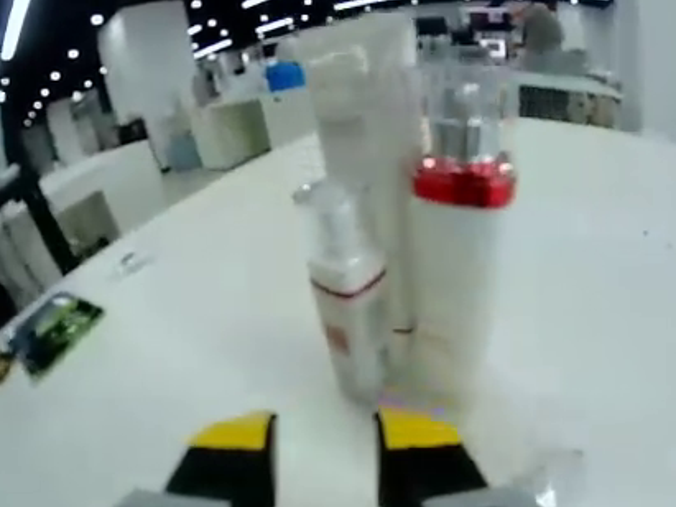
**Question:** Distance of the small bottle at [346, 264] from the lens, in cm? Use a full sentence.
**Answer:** From the lens, the small bottle at [346, 264] is about 13.5 centimeters away.

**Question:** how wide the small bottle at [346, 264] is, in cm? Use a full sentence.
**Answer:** In reality, the small bottle at [346, 264] is 2.9 centimeters wide.

